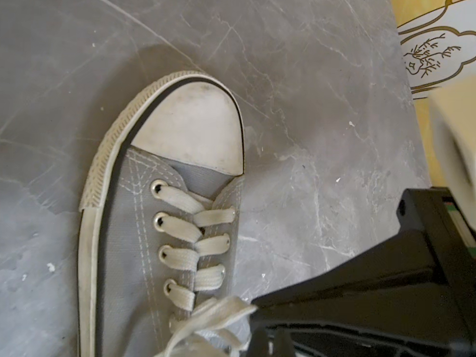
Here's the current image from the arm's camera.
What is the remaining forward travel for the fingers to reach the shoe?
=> About 3.2 in.
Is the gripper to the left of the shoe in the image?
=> no
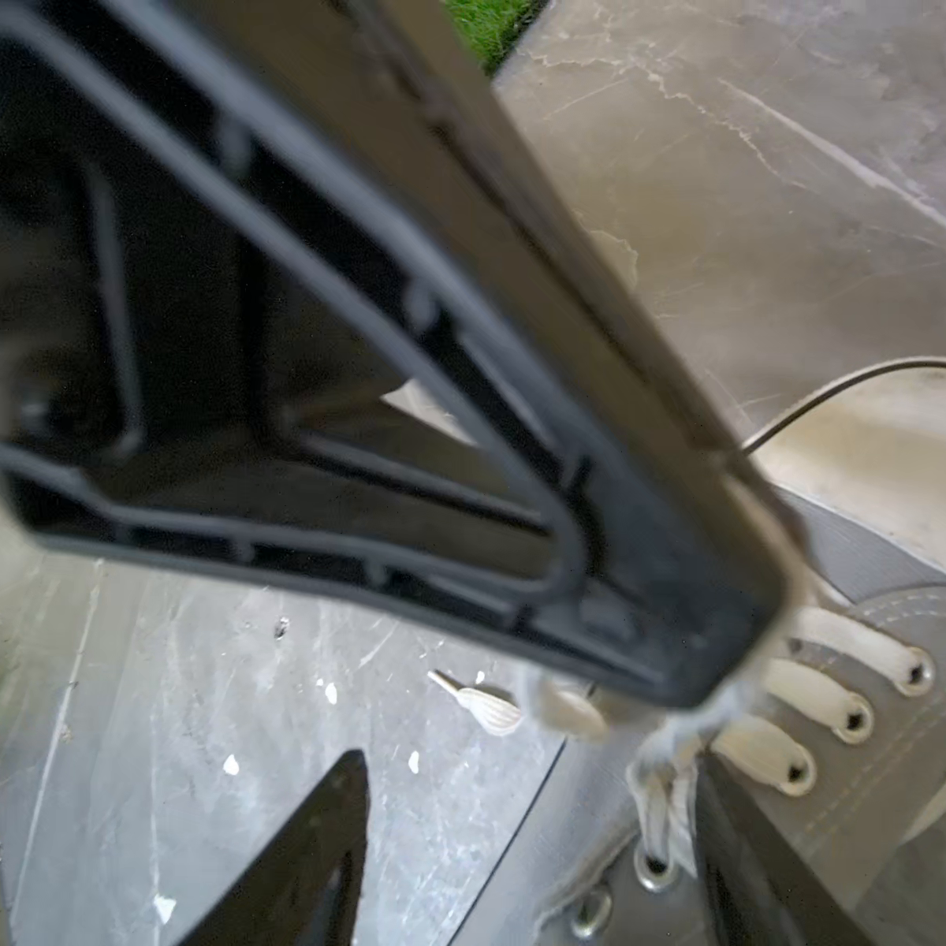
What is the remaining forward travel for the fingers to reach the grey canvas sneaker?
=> About 2.2 in.
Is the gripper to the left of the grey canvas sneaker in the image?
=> yes
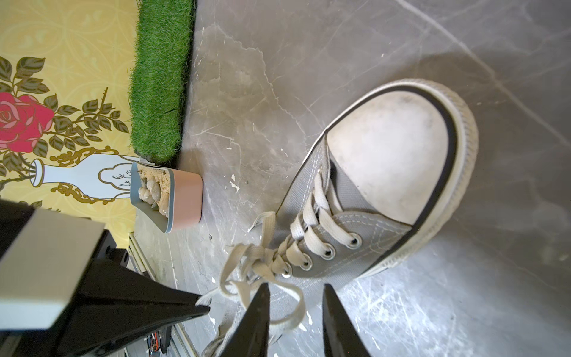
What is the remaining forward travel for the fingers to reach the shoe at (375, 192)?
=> About 1.1 in.
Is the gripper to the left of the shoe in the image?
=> yes
